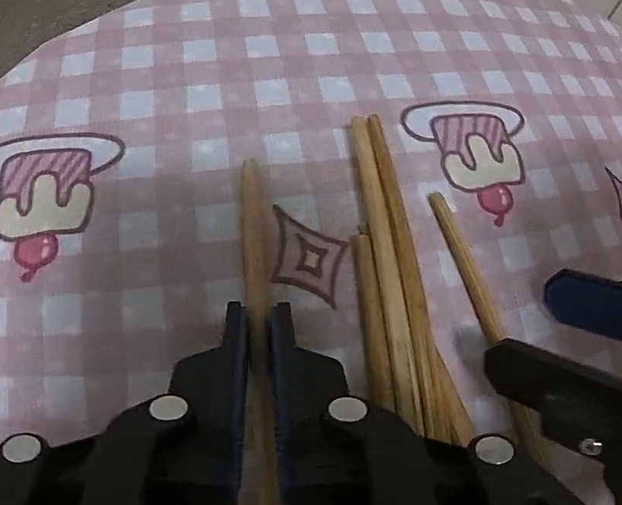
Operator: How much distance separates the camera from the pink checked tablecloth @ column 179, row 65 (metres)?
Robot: 0.159
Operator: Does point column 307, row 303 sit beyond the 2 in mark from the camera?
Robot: yep
